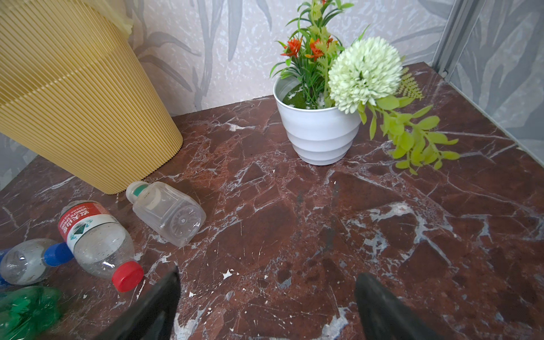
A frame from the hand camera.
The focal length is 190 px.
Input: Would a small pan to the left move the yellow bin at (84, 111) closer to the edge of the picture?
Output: no
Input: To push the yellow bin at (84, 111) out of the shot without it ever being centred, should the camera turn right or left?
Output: right
